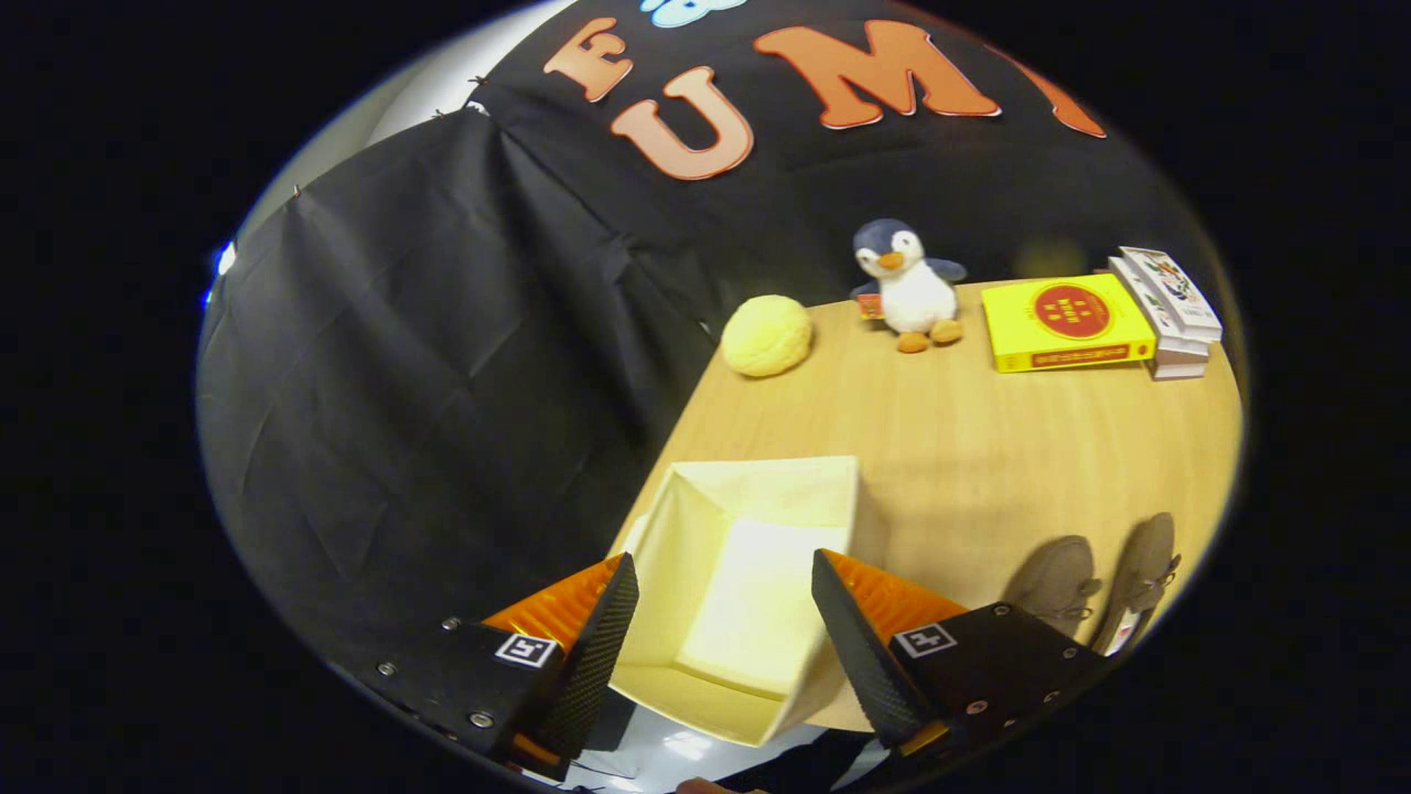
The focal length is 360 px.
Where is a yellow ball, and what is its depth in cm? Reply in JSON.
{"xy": [767, 334], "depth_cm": 60.1}
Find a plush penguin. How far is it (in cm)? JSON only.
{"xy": [909, 285], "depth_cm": 47.2}
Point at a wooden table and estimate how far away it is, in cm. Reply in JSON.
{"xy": [992, 441], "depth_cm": 35.4}
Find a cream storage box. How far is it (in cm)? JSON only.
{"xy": [761, 518], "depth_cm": 43.4}
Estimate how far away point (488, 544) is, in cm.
67.9
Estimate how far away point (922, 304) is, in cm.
47.5
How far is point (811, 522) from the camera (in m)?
0.396
